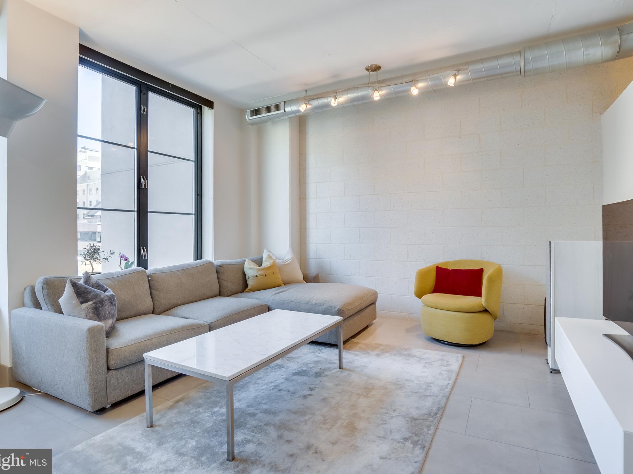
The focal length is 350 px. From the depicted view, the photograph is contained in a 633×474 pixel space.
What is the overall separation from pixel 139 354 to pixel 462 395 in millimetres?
2253

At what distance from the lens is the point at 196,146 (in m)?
4.82

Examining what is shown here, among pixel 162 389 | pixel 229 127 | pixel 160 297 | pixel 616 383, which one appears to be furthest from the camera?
pixel 229 127

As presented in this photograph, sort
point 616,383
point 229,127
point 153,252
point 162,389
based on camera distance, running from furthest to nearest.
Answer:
point 229,127
point 153,252
point 162,389
point 616,383

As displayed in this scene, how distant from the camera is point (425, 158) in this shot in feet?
14.3

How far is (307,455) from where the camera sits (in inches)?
71.8

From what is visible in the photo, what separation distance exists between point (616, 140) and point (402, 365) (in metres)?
2.72

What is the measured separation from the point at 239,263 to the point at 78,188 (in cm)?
180

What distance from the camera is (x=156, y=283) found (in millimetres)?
3484

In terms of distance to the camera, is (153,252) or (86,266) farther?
(153,252)

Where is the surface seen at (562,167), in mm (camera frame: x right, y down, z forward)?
(2601, -738, 3625)

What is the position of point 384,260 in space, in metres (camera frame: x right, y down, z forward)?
(0.91, 0.31, 4.65)

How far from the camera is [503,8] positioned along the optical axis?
2.80 m

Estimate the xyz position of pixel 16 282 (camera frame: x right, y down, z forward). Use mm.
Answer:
(-2282, 345, 2790)

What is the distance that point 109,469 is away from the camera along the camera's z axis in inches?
68.7

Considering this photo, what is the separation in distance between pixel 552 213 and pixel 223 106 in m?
4.33

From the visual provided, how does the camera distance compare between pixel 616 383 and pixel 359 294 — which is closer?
pixel 616 383

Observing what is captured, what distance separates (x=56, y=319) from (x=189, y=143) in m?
2.92

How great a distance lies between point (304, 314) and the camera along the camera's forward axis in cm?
313

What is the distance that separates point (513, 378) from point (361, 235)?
2.58 metres

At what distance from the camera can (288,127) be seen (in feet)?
16.6

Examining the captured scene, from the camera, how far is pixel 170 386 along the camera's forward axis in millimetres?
2729

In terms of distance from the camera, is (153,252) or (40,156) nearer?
(40,156)
